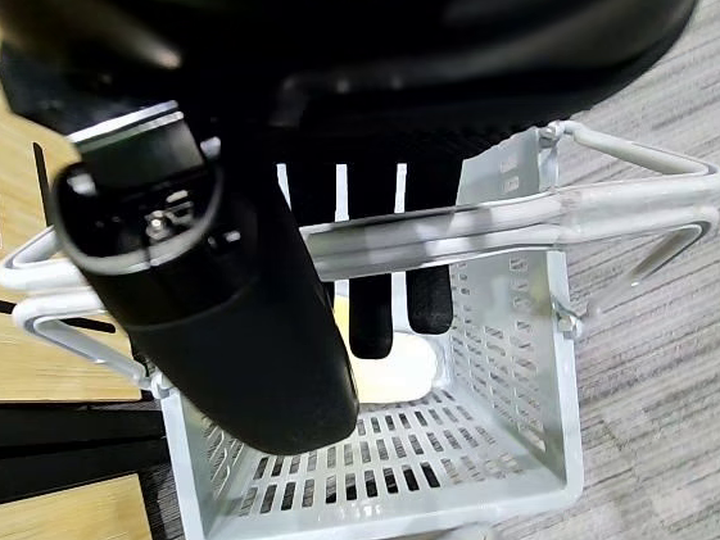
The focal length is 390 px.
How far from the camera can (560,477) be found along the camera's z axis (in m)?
0.275

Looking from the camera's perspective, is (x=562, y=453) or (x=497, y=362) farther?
(x=497, y=362)

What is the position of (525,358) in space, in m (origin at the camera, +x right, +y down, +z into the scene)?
(0.129, 0.070, 0.307)

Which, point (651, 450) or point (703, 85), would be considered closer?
point (651, 450)

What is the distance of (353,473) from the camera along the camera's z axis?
0.995ft

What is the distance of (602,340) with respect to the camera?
0.586 meters

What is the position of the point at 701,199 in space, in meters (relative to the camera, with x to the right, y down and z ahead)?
(0.111, -0.023, 0.131)

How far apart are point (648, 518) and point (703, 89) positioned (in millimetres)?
675

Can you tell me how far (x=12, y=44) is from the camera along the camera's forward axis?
4.6cm

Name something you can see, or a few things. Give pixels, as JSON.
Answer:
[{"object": "white basket", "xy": [499, 352]}]

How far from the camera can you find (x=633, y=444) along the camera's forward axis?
0.538 m

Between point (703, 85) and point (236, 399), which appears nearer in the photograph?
point (236, 399)

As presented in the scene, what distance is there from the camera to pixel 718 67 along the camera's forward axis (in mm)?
680

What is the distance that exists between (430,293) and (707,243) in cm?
69.0

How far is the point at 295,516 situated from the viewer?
27.1cm

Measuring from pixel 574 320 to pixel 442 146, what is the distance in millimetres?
228

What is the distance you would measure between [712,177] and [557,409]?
0.192 metres

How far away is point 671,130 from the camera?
662mm
